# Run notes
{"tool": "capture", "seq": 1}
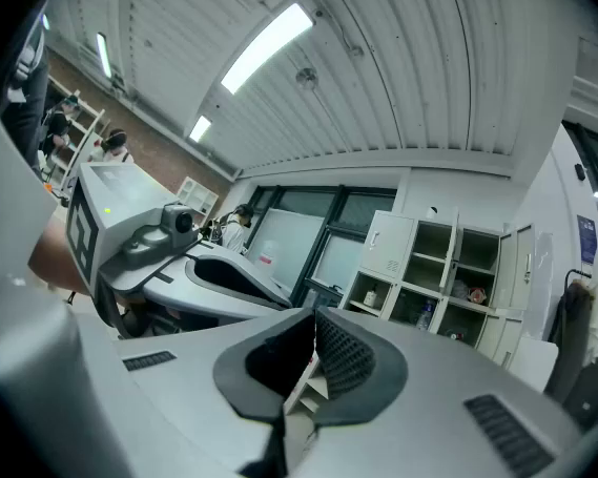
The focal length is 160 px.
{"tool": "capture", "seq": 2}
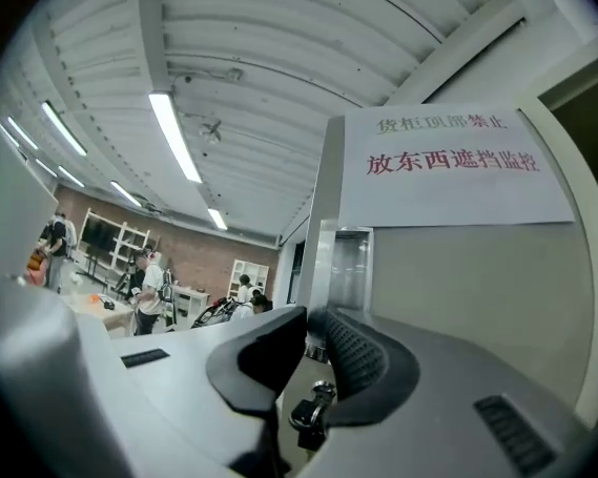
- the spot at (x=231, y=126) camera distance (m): 1.37
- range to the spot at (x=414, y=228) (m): 0.11
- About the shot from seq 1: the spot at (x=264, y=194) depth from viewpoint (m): 4.08
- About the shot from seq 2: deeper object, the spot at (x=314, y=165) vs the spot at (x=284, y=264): spot at (x=284, y=264)
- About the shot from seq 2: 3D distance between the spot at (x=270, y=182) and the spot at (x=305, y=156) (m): 0.82
